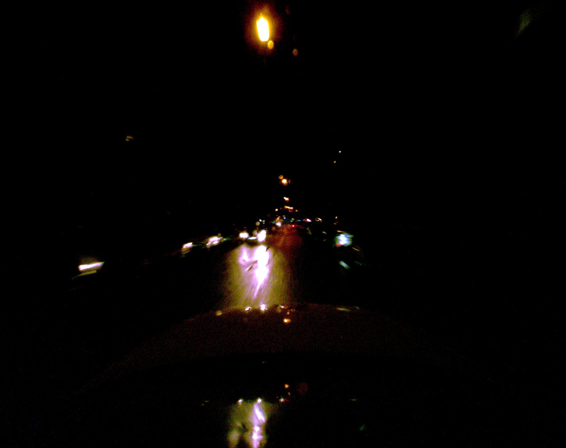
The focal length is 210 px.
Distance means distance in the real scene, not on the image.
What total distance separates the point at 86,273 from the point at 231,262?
416 centimetres

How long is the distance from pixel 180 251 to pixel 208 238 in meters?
3.40

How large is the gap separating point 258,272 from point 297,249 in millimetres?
5837

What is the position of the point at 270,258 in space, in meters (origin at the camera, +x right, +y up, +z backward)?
(-0.77, -1.56, -9.56)

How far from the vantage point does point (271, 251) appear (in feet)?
39.5

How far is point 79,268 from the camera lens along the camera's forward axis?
16.5ft

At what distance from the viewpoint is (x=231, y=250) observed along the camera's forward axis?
12284mm

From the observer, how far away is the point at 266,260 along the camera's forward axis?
9061 mm

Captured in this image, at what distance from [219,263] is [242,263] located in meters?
0.87

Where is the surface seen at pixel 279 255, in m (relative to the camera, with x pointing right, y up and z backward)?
(-0.36, -1.59, -10.42)

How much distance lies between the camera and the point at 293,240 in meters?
19.4

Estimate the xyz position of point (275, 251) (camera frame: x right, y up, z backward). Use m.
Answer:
(-0.68, -1.57, -11.92)

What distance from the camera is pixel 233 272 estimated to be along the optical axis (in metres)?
6.68

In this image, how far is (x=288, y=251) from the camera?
1151cm

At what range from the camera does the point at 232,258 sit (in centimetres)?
945

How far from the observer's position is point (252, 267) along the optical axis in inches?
295

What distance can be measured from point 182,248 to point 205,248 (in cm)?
276
